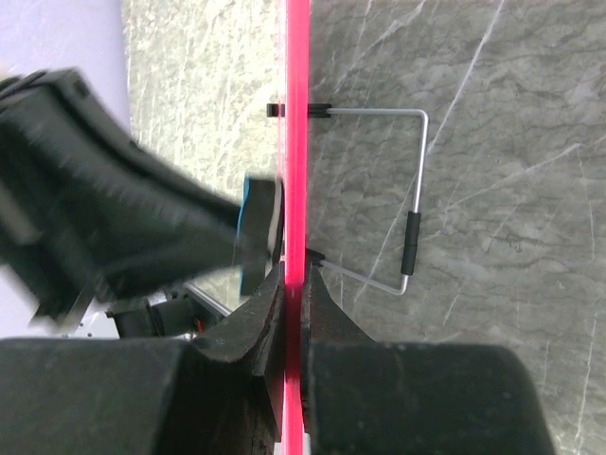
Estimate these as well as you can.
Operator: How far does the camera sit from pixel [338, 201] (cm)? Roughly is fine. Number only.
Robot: 36
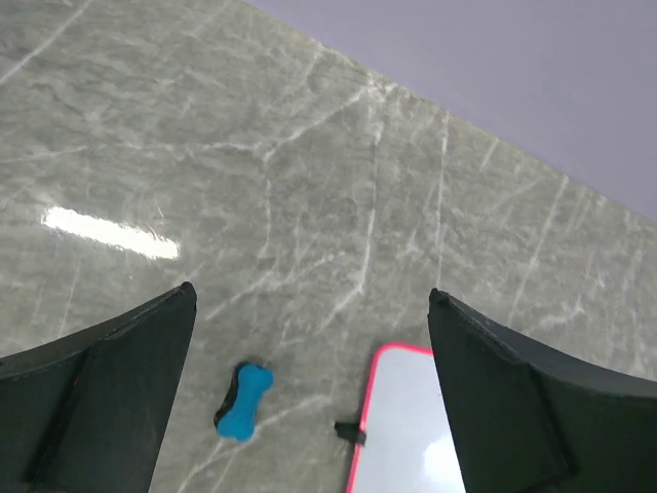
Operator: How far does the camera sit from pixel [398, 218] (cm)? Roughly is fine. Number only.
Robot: 50
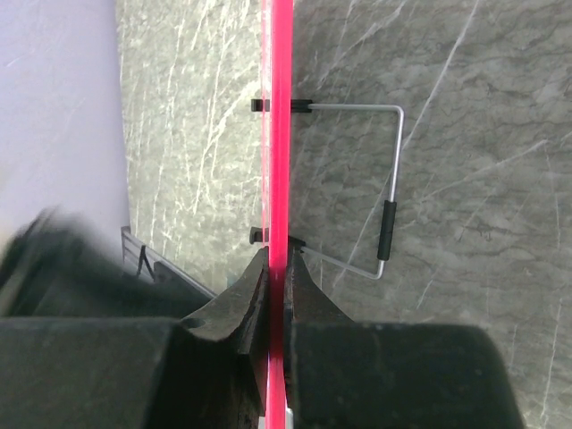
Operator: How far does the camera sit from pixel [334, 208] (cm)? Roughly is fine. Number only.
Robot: 35
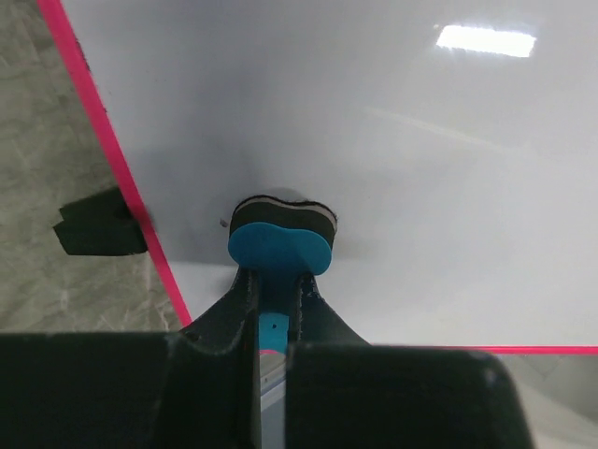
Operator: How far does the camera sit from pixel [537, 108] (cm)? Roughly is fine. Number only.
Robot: 11
